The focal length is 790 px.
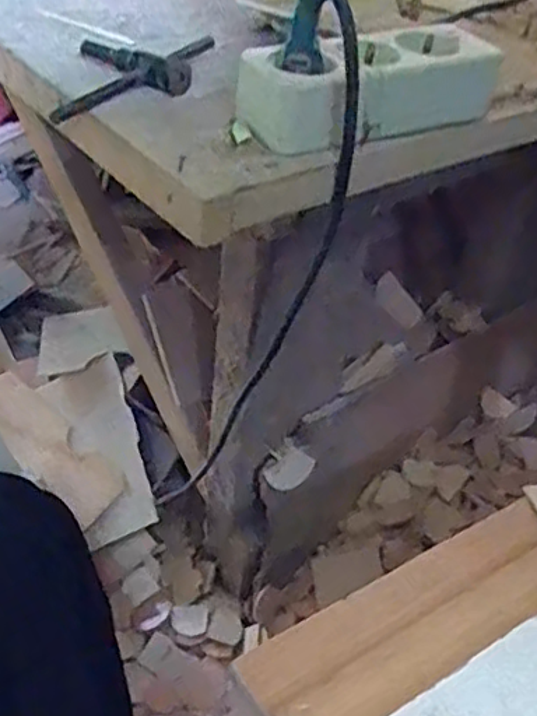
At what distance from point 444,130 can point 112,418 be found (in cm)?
60.2

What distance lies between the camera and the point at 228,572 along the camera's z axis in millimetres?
871

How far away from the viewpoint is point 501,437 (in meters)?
0.961

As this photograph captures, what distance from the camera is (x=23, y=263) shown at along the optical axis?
1.279m

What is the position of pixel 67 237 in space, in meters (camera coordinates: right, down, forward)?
(-0.334, -0.199, 1.314)

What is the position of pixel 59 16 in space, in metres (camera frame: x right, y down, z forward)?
(-0.156, -0.253, 0.600)

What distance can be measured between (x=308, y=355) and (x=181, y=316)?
18.9 centimetres

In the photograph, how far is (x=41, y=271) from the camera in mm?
1293

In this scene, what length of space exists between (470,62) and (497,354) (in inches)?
21.26

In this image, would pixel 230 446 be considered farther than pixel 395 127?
Yes

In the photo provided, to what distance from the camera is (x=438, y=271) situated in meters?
1.059

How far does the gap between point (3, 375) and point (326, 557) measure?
533mm

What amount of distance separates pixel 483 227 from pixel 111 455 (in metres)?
0.536

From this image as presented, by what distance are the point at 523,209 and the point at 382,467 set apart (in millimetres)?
335

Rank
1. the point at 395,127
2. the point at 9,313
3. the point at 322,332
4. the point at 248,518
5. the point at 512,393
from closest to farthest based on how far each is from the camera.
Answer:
the point at 395,127
the point at 322,332
the point at 248,518
the point at 512,393
the point at 9,313

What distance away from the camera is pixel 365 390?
32.67 inches

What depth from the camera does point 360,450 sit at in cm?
84.0

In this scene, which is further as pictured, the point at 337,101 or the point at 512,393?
the point at 512,393

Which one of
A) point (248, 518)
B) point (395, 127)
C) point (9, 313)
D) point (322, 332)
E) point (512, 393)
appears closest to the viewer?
point (395, 127)

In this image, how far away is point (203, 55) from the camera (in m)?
0.541

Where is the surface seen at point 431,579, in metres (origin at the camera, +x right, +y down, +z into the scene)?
(0.103, 0.141, 0.493)

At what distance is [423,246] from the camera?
110.8 cm
